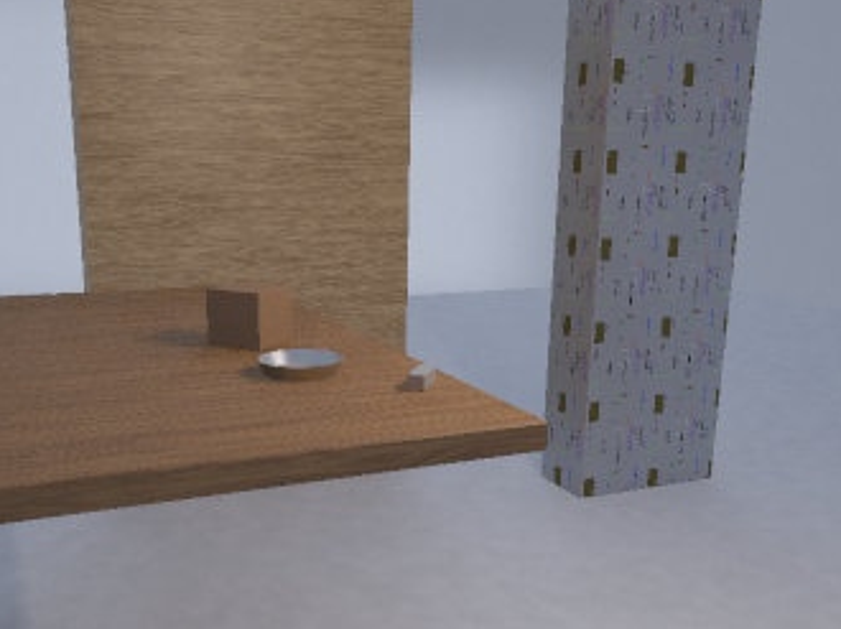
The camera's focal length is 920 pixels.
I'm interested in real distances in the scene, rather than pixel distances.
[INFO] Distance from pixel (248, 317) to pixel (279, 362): 11 cm
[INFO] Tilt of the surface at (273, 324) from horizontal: 90°
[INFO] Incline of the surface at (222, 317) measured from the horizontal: 90°
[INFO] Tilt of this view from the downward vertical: 80°
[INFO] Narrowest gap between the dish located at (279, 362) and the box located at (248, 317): 8 cm
